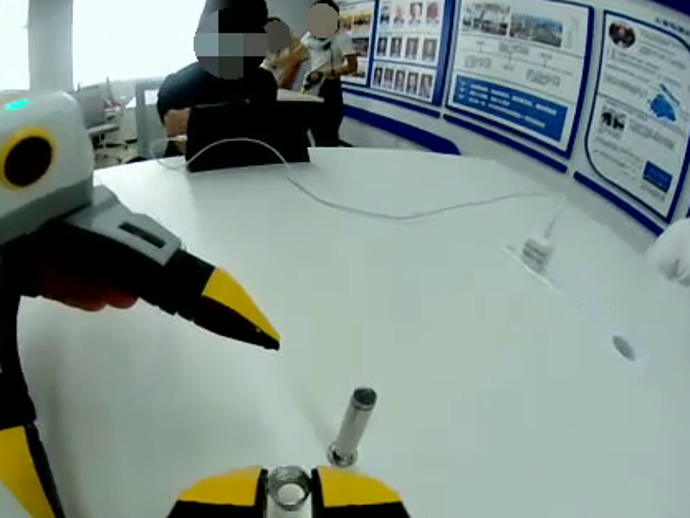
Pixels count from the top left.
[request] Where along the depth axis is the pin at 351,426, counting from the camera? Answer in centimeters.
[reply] approx. 14.9 centimeters
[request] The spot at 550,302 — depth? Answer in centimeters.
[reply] approx. 36.1 centimeters
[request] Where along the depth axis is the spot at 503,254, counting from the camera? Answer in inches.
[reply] approx. 17.5 inches
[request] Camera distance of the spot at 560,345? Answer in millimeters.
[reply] approx. 296 millimeters
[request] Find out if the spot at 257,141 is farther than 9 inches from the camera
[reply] yes
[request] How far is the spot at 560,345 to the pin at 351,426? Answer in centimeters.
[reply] approx. 26.1 centimeters
